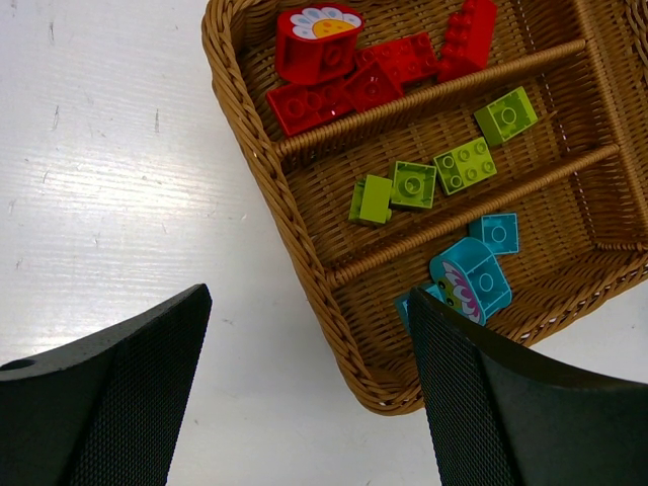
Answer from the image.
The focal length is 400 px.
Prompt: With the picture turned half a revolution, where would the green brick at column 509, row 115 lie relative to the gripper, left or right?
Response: left

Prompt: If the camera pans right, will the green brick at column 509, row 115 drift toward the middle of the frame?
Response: yes

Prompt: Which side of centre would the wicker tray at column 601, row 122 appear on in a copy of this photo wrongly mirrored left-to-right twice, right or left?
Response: right

